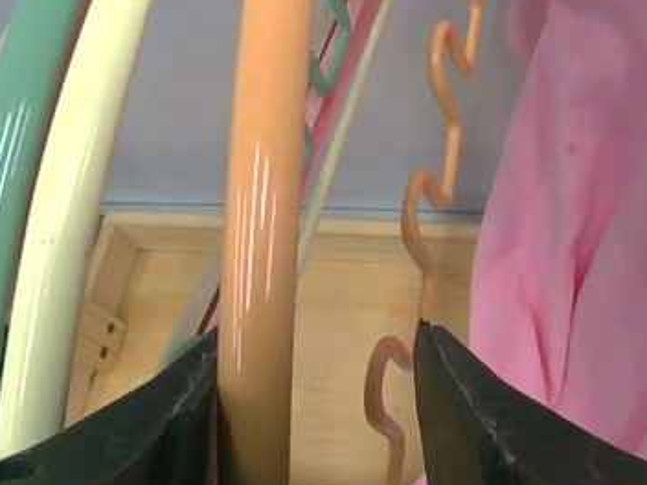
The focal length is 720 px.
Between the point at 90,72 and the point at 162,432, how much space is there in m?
0.057

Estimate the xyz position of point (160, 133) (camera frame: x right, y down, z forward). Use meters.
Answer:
(-0.143, -0.096, 0.641)

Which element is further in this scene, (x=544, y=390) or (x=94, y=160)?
(x=544, y=390)

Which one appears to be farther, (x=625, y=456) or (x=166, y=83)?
(x=166, y=83)

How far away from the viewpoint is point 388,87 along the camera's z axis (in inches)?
21.08

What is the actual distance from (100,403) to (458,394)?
58.4 centimetres

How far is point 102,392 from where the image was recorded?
2.095 feet

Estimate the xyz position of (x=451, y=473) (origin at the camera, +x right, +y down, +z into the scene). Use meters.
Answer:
(0.017, 0.031, 0.097)

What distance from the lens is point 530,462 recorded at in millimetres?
76

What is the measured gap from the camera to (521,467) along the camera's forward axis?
0.072 meters

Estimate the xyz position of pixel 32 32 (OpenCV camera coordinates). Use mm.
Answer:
(-46, -33, 115)

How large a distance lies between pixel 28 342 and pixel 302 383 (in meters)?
0.498

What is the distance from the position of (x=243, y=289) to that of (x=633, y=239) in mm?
285

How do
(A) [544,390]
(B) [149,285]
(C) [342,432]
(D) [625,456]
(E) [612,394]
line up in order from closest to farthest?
(D) [625,456], (E) [612,394], (A) [544,390], (C) [342,432], (B) [149,285]

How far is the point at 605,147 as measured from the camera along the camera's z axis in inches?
13.71

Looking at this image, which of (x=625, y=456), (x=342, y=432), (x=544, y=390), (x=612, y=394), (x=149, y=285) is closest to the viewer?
(x=625, y=456)

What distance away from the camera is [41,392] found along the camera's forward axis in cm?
10.7

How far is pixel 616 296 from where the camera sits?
0.367 m

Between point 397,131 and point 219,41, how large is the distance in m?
0.154

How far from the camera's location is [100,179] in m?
0.112

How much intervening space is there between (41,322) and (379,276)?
1.721 feet

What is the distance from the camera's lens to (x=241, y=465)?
0.104m

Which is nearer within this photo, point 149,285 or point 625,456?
point 625,456
